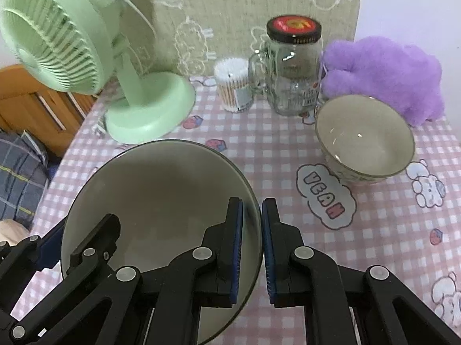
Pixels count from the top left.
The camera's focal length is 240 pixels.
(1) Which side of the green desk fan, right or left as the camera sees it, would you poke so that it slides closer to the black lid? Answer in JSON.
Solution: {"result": "left"}
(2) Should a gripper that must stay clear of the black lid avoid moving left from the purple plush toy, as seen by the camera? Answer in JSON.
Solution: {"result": "yes"}
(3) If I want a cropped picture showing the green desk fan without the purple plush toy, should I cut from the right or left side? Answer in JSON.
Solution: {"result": "right"}
